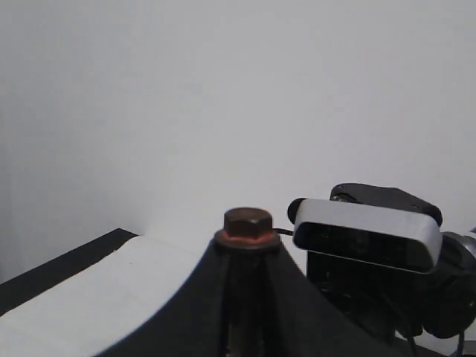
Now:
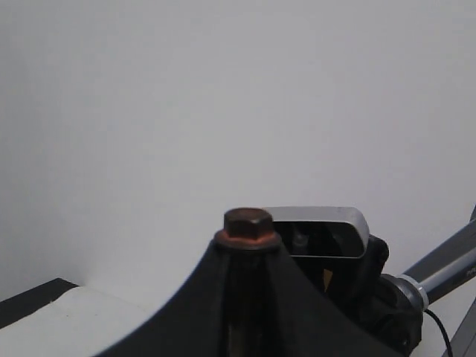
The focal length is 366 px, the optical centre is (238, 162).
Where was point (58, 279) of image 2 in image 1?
[118, 229]
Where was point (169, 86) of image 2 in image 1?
[212, 35]
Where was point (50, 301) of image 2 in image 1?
[114, 250]
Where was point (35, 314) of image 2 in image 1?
[100, 263]
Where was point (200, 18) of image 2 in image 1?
out of view
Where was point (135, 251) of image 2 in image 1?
[187, 203]
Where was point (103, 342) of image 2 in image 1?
[164, 288]
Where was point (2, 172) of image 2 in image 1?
[58, 130]
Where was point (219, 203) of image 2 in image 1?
[268, 156]
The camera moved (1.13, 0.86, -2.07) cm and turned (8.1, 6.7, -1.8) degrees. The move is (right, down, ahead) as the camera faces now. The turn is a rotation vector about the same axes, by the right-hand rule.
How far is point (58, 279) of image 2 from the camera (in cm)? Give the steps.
Match in image 1: (118, 229)
Lens distortion: small
Without the rotation = (118, 229) rotated by (-8.1, -6.7, 1.8) degrees = (60, 284)
Shift in y = 284 - 279 = 5 px, too small to triangulate
Depth by eye ≈ 86.4 cm
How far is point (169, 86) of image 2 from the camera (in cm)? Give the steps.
Match in image 1: (212, 35)
Lens distortion: small
Without the rotation = (212, 35) rotated by (-8.1, -6.7, 1.8) degrees = (173, 88)
Shift in x = 173 - 169 = 4 px, too small to triangulate
Depth by eye ≈ 70.1 cm
